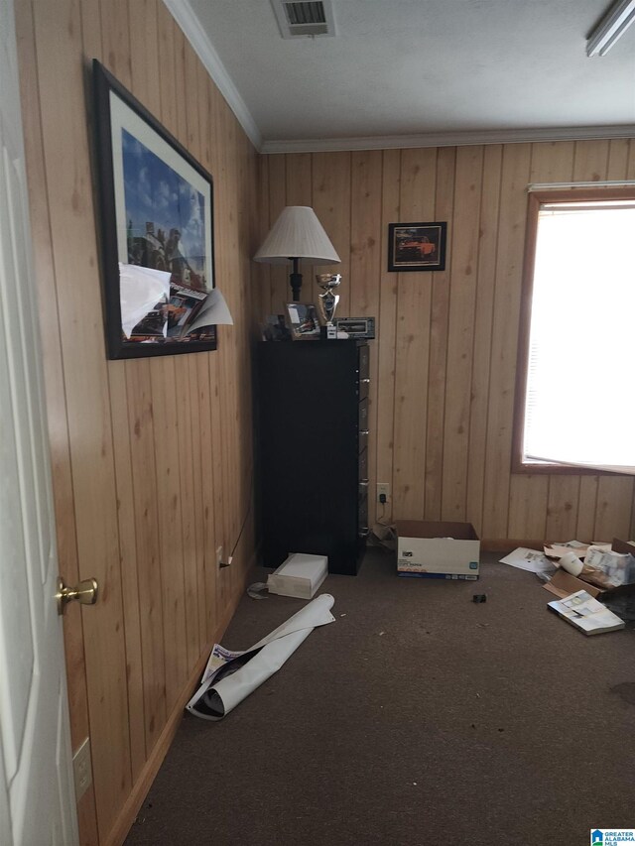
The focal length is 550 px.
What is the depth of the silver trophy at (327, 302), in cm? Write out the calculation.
Edges: (328, 273), (328, 326)
Real size ≈ 28.8 cm
Size in the image = 326 − 273 = 53 px
Depth = focal length × real size / size in the image = 550 × 28.8 / 53 = 298.9 cm
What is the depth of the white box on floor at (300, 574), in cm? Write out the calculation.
Edges: (267, 577), (326, 576)
Real size ≈ 30.2 cm
Size in the image = √((326 − 267)² + (577 − 576)²) = 59 px
Depth = focal length × real size / size in the image = 550 × 30.2 / 59 = 281.5 cm
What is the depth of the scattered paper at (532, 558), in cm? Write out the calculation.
Edges: (506, 555), (554, 568)
Real size ≈ 29.3 cm
Size in the image = √((554 − 506)² + (568 − 555)²) = 50 px
Depth = focal length × real size / size in the image = 550 × 29.3 / 50 = 322.3 cm
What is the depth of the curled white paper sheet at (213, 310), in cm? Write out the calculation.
Edges: (187, 332), (233, 324)
Real size ≈ 17.3 cm
Size in the image = √((233 − 187)² + (332 − 324)²) = 47 px
Depth = focal length × real size / size in the image = 550 × 17.3 / 47 = 202.4 cm
